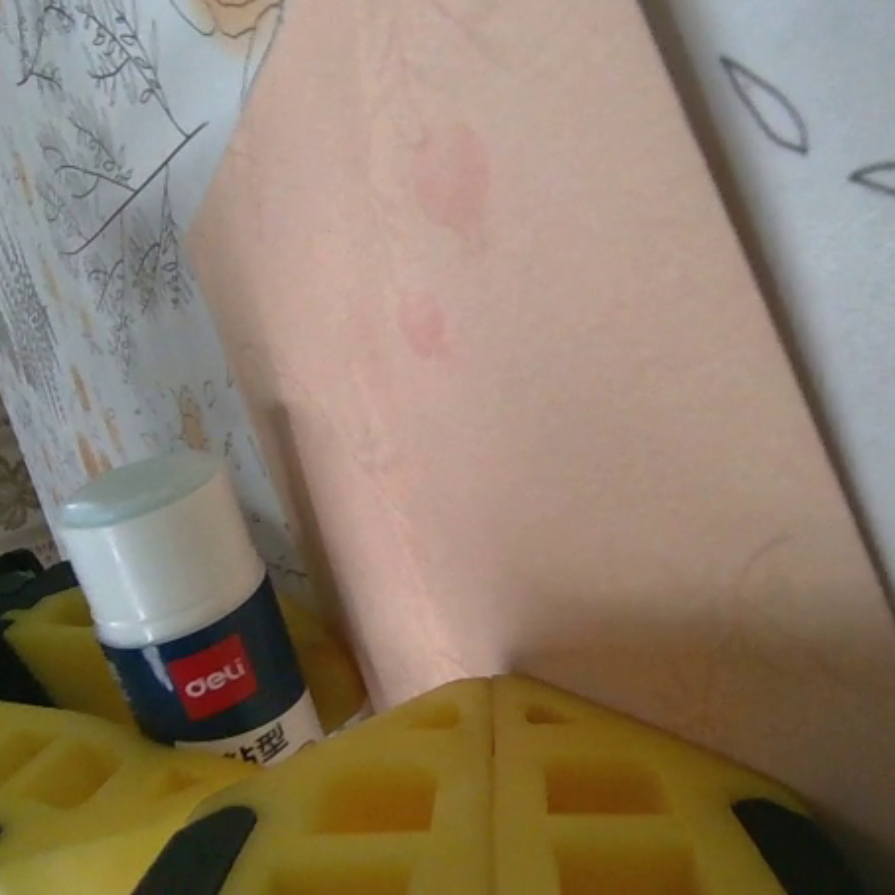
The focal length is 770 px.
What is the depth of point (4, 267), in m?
0.351
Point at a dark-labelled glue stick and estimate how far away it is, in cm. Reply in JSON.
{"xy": [172, 574], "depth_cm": 10.3}
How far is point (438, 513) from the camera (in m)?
0.095
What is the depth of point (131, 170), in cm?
15.6
